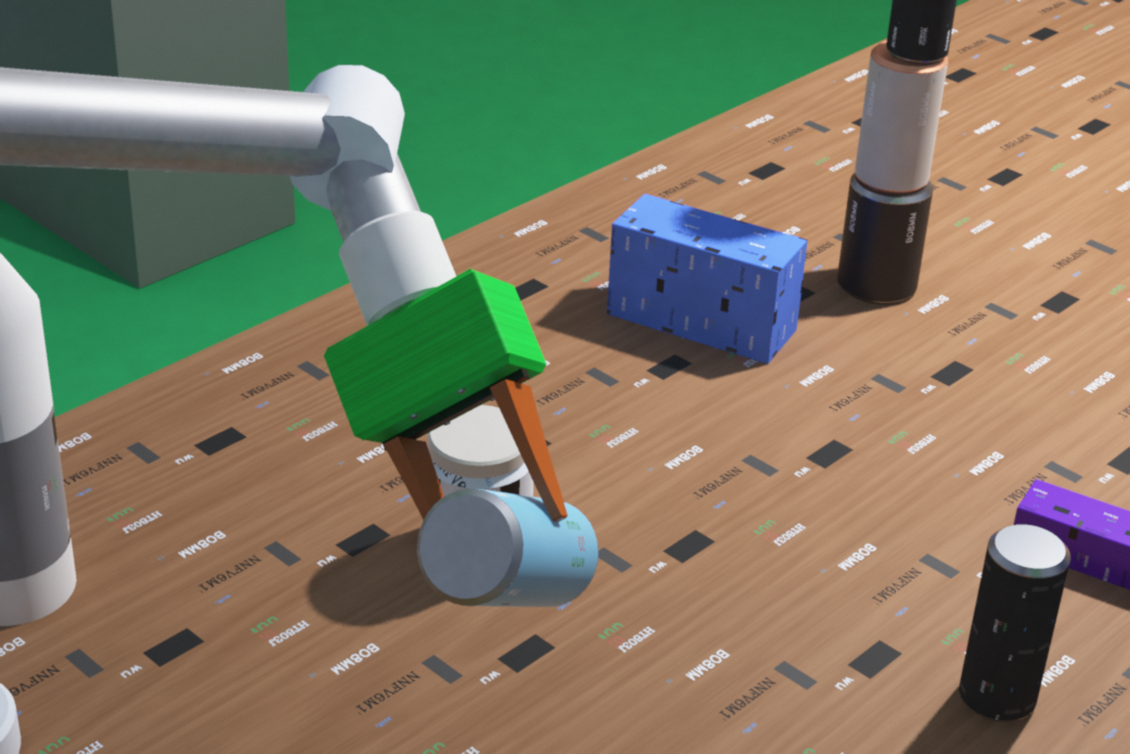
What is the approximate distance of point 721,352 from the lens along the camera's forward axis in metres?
1.677

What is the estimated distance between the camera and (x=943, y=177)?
196.6 centimetres

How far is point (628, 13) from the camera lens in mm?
3959

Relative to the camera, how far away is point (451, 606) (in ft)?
4.542

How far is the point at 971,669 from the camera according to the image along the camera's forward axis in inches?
51.06

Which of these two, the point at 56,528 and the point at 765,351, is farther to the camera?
the point at 765,351

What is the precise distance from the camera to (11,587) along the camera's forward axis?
4.369 feet

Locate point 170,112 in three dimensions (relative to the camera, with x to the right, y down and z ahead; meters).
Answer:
(-0.221, -0.148, 1.081)

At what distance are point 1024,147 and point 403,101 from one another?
1.756 meters

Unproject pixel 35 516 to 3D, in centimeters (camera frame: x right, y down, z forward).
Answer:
(-36.0, 9.5, 131.3)

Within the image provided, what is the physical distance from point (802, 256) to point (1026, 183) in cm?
41.4

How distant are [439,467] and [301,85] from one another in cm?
236.3

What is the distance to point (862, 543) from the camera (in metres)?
1.462

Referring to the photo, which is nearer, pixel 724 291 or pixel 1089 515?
pixel 1089 515

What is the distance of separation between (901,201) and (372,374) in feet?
2.274

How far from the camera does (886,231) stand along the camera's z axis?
1.708m

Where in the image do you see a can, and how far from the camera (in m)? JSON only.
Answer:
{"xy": [883, 243], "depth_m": 1.715}

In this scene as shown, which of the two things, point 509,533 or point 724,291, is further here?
point 724,291
